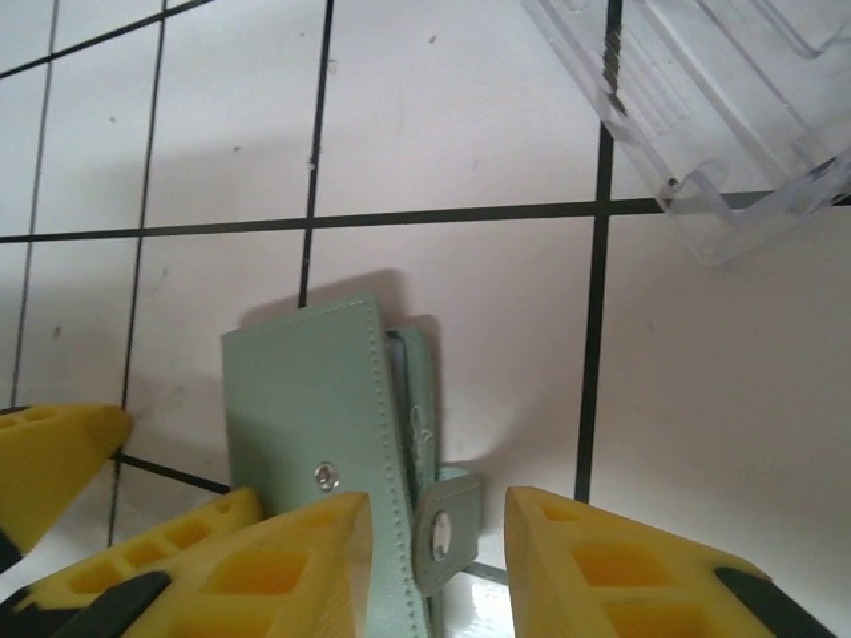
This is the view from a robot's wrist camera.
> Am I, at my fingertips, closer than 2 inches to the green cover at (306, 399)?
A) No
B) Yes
A
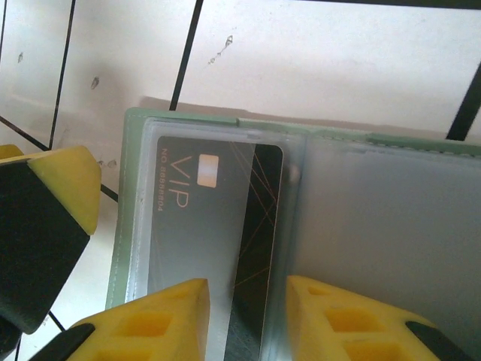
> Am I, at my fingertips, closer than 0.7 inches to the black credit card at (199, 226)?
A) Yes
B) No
B
